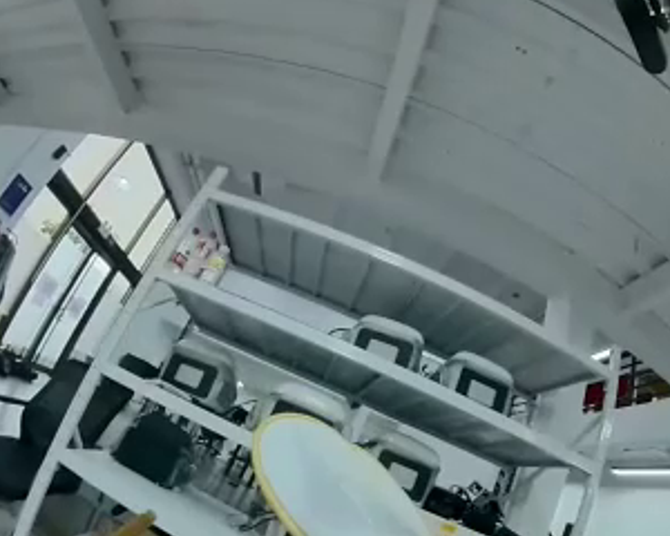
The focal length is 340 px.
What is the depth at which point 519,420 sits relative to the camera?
1.72 m

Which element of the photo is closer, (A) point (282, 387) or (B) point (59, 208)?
(A) point (282, 387)

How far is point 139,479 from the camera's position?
0.99 metres

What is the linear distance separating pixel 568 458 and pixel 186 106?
10.074ft

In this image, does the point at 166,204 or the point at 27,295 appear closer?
the point at 27,295

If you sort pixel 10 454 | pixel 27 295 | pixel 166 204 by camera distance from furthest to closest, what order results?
1. pixel 166 204
2. pixel 27 295
3. pixel 10 454

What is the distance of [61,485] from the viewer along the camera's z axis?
93.5 cm

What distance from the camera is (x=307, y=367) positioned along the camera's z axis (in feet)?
5.26

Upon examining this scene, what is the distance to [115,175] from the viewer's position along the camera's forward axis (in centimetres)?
502.5

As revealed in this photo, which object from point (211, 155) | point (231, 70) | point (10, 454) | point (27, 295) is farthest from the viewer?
point (27, 295)

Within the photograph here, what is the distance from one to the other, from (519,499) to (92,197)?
6168 millimetres

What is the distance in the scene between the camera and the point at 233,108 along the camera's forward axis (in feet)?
7.67

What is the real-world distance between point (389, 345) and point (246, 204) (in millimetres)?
819

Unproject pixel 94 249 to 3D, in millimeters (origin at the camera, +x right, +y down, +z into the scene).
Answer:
(-3963, -552, 4977)

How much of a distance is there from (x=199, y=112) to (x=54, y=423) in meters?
2.28

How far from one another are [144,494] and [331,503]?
3.763 ft

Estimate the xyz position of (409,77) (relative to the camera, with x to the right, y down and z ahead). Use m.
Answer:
(0.361, -0.905, 1.616)

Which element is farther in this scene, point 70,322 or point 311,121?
point 70,322

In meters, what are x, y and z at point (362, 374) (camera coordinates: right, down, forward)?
(0.125, 0.432, 1.366)

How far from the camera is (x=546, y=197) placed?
2036 millimetres

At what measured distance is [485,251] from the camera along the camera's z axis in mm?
2203

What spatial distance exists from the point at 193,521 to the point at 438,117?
2.30 metres

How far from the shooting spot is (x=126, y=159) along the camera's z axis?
5189 mm
